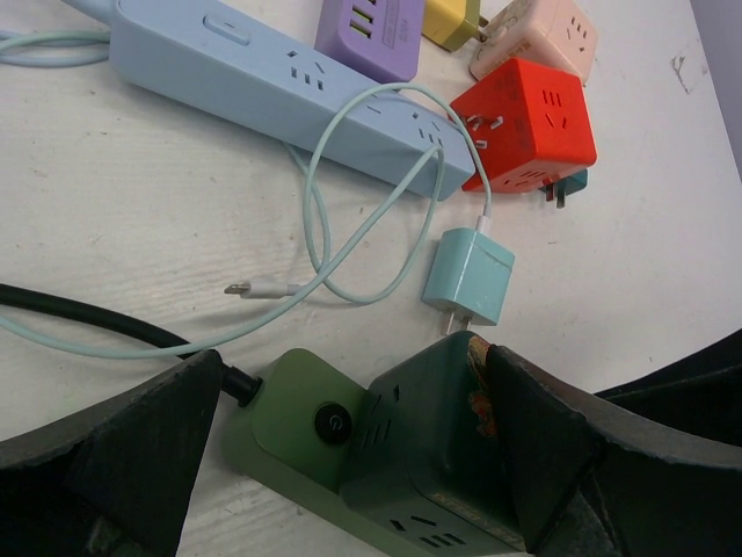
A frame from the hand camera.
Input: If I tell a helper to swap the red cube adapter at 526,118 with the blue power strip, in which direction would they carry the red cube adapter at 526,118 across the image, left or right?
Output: left
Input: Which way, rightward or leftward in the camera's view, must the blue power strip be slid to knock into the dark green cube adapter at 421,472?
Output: rightward
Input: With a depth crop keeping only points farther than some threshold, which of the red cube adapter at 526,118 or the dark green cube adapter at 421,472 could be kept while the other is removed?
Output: the red cube adapter
